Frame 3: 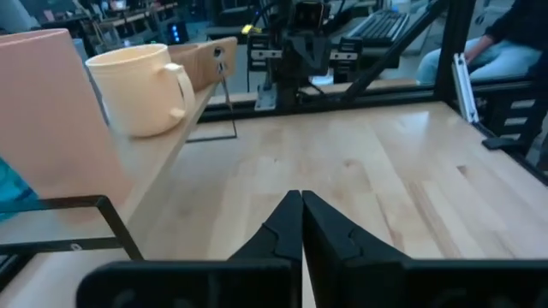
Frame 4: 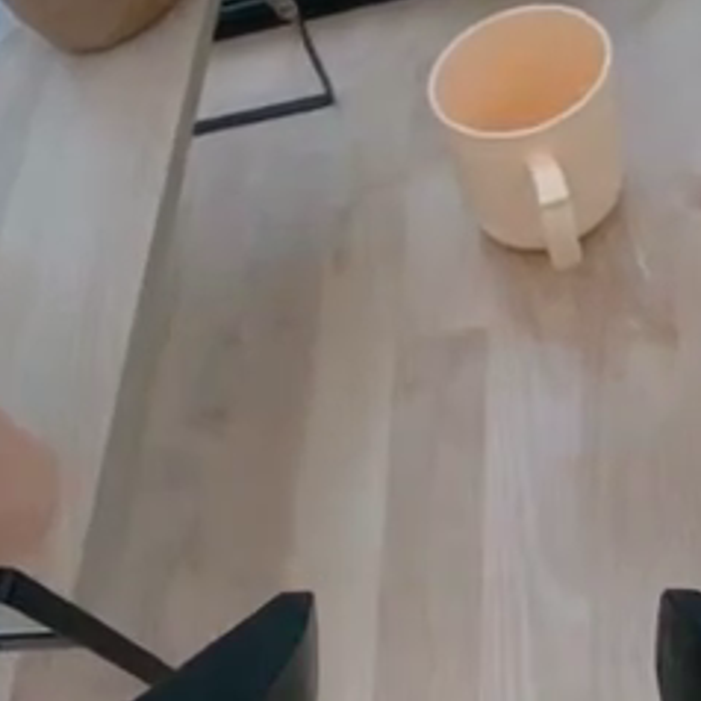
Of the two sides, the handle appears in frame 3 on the left.
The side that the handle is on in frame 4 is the right.
